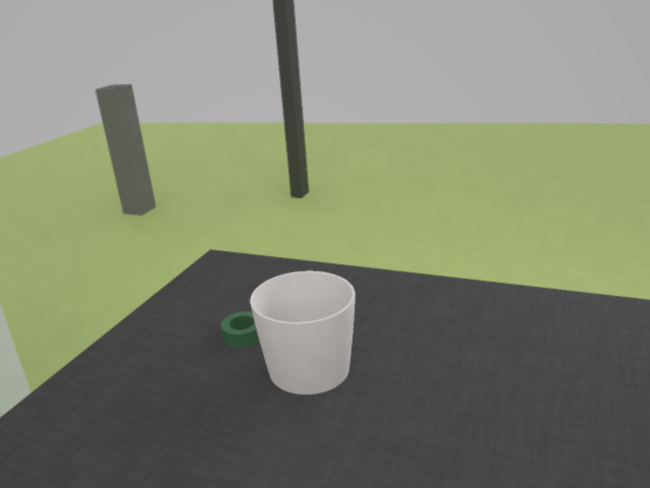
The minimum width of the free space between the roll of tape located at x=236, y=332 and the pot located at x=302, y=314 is 36 mm.
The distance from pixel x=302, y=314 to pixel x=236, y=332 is 85 mm.
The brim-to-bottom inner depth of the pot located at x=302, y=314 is 86 mm.
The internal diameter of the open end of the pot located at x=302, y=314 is 105 mm.
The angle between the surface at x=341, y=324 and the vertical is 5°.
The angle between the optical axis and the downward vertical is 66°.
